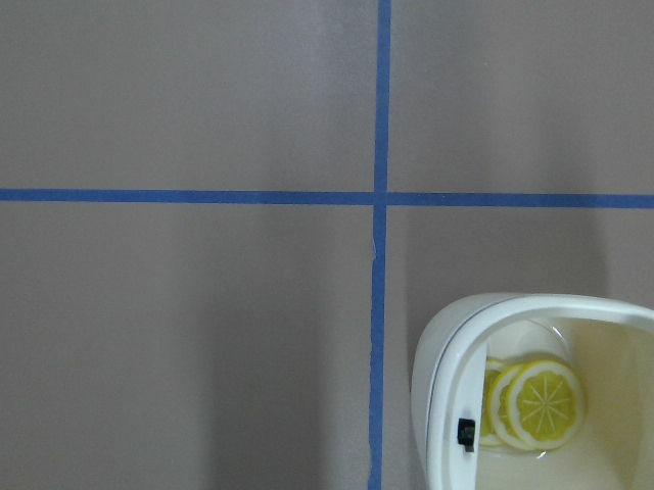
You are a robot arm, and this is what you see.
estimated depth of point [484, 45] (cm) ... 36.0
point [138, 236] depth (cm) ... 37.1
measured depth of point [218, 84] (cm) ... 37.4
